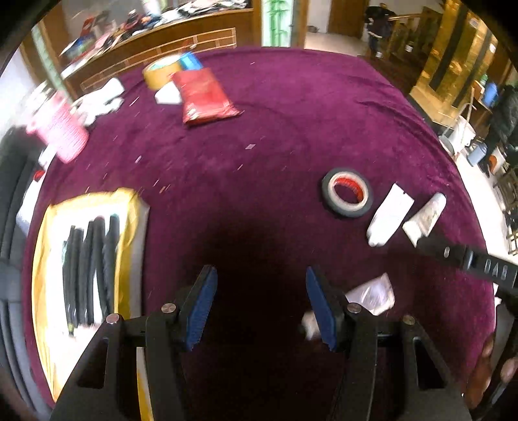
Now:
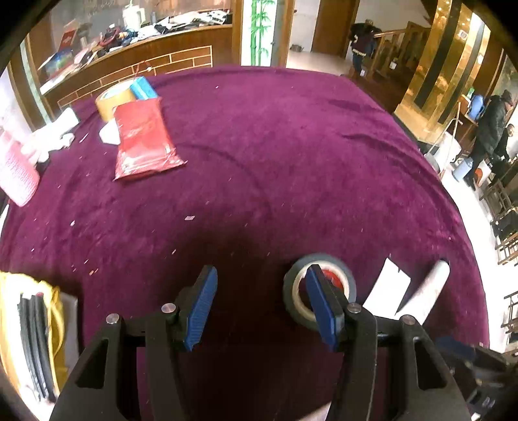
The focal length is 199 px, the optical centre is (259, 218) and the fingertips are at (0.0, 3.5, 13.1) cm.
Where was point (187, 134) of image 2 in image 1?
[235, 95]
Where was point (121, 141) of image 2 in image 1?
[183, 97]
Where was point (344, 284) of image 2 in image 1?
[362, 189]
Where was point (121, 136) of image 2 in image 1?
[185, 93]
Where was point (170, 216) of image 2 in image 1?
[233, 145]
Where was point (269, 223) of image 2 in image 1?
[307, 152]
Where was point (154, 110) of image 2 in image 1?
[210, 76]
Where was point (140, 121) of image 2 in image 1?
[200, 83]
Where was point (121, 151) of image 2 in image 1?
[188, 102]
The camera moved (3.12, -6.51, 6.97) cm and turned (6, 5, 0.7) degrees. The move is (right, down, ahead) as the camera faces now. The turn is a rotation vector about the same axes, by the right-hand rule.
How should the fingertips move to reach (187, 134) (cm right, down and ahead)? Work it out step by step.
In image 1: (235, 95)
Lens distortion: too large to triangulate
Estimated depth ≈ 24.2 cm
Right of the camera ≈ -9.8 cm
Down from the camera ≈ -11.5 cm
Offset = (right, down, depth) − fingertips = (-9.8, -11.5, 24.2) − (0.0, 3.5, 13.1) = (-9.8, -15.0, 11.1) cm
If I closed now, would that point be between the fingertips? no
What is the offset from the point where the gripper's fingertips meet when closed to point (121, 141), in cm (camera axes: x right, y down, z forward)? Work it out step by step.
In image 1: (183, 97)
Lens distortion: too large to triangulate
Estimated depth ≈ 18.4 cm
Right of the camera ≈ -16.7 cm
Down from the camera ≈ -9.4 cm
Offset = (right, down, depth) − fingertips = (-16.7, -9.4, 18.4) − (0.0, 3.5, 13.1) = (-16.7, -12.9, 5.3) cm
If I closed now, would that point be between the fingertips? no
